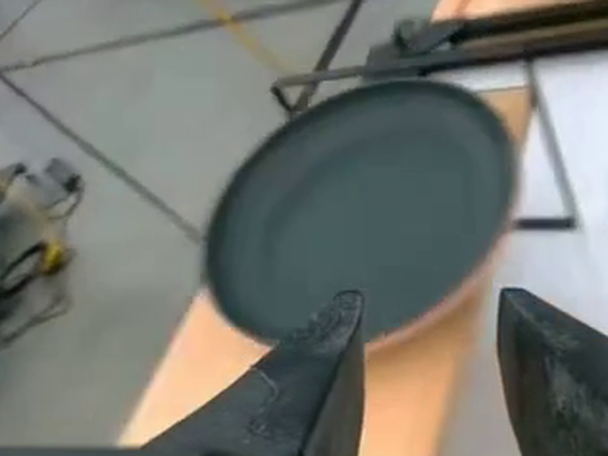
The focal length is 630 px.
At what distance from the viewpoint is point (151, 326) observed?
2078 mm

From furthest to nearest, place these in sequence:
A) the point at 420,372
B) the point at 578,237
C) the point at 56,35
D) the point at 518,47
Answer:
the point at 56,35, the point at 518,47, the point at 578,237, the point at 420,372

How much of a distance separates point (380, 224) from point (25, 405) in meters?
2.091

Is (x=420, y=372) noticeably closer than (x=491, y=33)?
Yes

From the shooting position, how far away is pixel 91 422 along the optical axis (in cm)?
193.5

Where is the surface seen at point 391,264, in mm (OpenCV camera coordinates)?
(48, 20, 337)

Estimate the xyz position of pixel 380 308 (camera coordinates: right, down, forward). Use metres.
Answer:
(0.039, 0.041, 0.313)

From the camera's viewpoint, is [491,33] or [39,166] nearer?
[491,33]

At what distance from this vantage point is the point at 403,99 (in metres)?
0.392

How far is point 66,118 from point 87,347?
1756mm

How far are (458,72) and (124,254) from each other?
1945mm

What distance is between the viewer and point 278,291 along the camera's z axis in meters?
0.362

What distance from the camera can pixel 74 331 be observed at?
227.0 centimetres

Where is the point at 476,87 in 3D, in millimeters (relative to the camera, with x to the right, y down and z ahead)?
(187, -152, 656)

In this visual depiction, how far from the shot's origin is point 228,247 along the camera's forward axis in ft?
1.266

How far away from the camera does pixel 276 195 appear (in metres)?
0.407

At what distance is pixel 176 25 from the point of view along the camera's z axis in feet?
11.768

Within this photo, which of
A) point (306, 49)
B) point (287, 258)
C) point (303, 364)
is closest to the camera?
point (303, 364)

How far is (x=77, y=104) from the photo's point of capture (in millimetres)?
3557

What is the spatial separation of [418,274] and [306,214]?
10.3cm

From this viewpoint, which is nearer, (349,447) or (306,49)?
(349,447)

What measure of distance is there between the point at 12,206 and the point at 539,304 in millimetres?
3326

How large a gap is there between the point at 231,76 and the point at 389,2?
2.582ft
